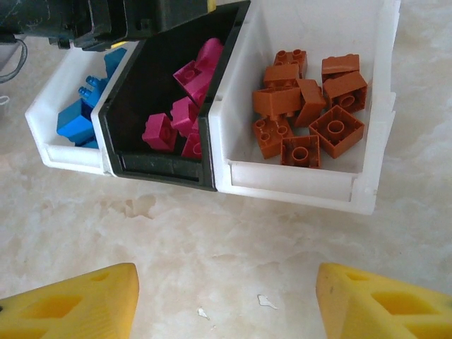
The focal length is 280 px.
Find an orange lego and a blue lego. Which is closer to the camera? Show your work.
Orange lego: at (270, 132), depth ≈ 25.5 cm
Blue lego: at (114, 58), depth ≈ 34.2 cm
Compare the depths: 25.5 < 34.2
Answer: orange lego
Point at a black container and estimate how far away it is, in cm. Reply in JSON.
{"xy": [145, 91], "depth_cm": 30.2}
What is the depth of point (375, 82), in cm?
17.6
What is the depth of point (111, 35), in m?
0.158
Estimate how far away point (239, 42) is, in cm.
24.0
